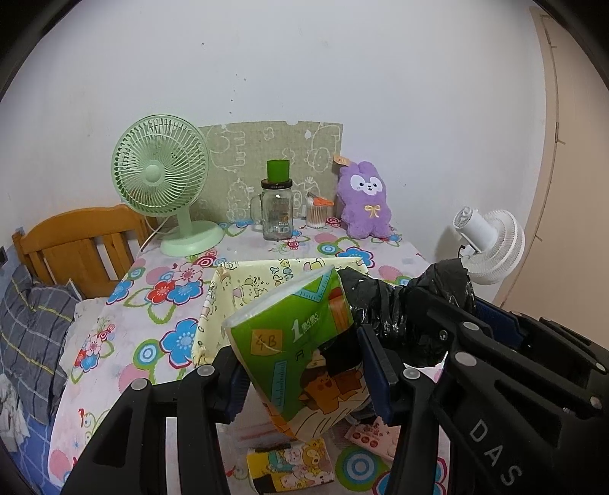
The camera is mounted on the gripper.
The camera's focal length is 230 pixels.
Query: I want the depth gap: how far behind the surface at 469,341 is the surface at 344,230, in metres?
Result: 0.560
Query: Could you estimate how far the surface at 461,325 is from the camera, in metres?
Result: 0.070
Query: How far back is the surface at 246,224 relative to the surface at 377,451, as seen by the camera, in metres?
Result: 0.465
